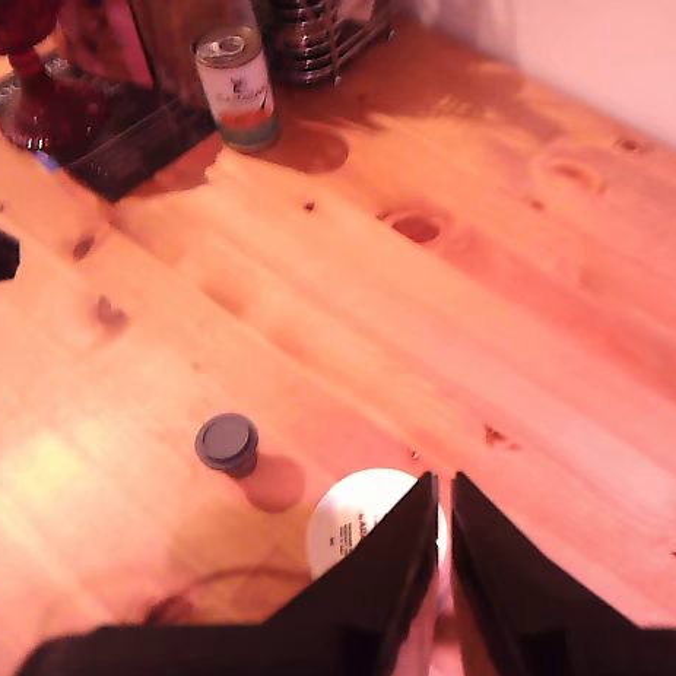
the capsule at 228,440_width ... 3.6 centimeters
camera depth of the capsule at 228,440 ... 39.9 centimeters
